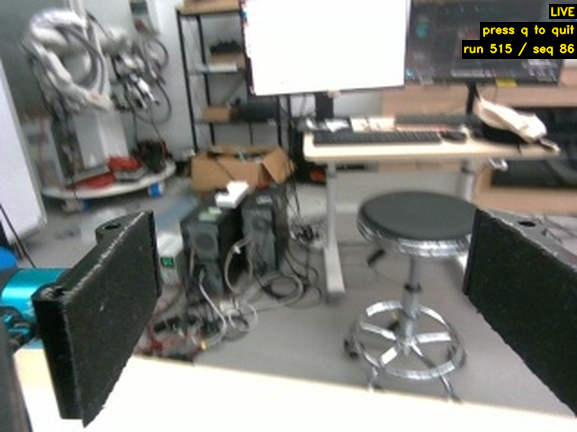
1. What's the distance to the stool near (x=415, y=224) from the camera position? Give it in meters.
0.97
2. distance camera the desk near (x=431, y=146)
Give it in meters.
1.32
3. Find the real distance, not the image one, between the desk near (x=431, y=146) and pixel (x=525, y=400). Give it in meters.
0.81
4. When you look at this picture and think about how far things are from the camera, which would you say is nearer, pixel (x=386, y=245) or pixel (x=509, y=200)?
pixel (x=386, y=245)
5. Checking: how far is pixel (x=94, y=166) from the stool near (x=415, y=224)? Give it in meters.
2.56
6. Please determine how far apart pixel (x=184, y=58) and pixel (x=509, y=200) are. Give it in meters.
2.35
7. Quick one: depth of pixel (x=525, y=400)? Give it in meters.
1.16
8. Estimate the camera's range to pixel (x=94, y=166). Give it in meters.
2.81
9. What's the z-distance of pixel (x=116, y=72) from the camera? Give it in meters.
2.86
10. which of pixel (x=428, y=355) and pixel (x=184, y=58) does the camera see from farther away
pixel (x=184, y=58)
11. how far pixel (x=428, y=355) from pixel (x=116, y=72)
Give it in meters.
2.79
